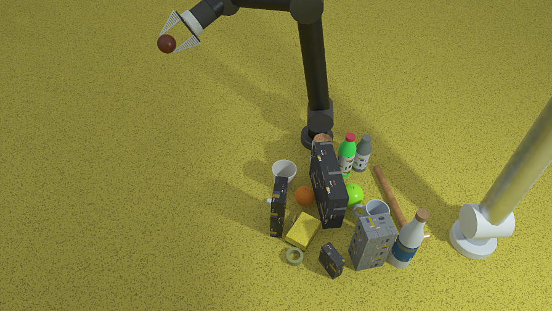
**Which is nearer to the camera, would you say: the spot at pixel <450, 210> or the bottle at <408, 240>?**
the bottle at <408, 240>

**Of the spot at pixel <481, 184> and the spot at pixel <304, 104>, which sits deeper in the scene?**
the spot at pixel <304, 104>

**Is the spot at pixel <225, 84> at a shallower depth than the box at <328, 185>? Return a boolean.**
false

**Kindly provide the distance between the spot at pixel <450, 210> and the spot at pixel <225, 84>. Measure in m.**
0.98 m

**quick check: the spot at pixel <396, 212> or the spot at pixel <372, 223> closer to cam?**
the spot at pixel <372, 223>

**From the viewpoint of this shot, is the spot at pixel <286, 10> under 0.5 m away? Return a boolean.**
false

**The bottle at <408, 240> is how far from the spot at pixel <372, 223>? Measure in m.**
0.11 m

